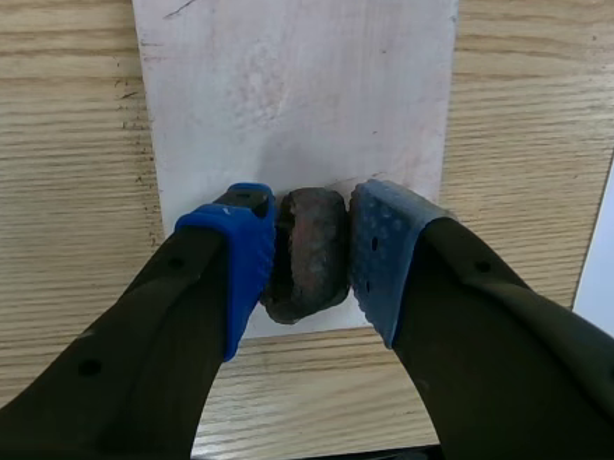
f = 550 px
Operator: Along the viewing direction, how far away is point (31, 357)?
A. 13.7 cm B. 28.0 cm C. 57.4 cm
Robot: A
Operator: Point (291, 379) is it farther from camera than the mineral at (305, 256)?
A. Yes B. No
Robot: A
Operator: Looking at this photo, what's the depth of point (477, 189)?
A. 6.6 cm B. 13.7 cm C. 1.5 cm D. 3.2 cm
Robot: B
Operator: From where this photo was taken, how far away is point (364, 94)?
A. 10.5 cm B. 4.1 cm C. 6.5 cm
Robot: A
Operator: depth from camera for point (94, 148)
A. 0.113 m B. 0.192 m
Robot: A
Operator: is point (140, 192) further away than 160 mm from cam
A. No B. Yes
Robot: A
